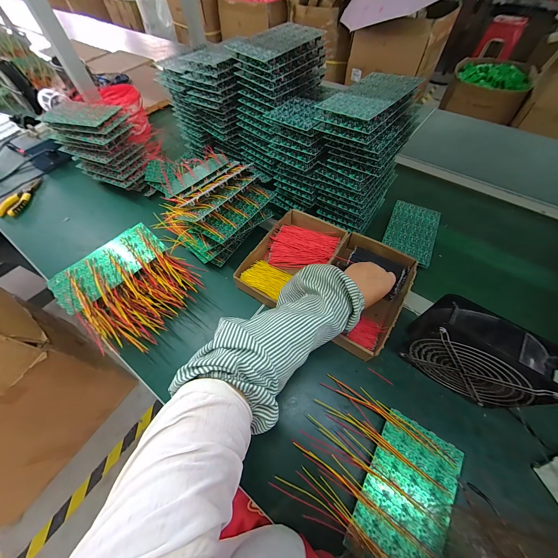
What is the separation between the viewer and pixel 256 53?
42.7cm

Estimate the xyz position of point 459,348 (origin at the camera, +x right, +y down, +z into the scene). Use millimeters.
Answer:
(233, 90, 308)

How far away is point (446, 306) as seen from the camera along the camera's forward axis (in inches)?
13.75

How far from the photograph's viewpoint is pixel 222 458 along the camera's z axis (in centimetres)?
18.9

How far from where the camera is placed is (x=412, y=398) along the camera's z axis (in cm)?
39.3

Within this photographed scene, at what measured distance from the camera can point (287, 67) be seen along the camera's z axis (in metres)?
0.453

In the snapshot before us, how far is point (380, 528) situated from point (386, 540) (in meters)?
0.012

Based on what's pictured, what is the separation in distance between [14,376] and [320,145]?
3.129 feet

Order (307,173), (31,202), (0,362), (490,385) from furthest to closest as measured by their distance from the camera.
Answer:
(31,202)
(0,362)
(307,173)
(490,385)

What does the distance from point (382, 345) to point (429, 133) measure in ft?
3.633

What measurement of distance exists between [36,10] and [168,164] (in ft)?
1.424

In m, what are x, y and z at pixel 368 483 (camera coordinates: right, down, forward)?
(0.123, 0.281, 0.327)

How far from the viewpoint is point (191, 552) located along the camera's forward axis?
139mm

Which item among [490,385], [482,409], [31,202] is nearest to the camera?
[490,385]

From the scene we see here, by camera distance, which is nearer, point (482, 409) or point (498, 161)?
point (482, 409)

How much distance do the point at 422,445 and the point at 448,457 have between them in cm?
3.5

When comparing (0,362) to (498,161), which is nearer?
(0,362)

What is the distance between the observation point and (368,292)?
381mm

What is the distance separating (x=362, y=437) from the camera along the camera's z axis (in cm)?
35.7

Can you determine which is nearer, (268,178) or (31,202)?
(268,178)

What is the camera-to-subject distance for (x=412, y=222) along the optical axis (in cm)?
60.7

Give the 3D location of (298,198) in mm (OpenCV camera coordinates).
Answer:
(46, -190, 560)

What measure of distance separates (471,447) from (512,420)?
0.276 feet
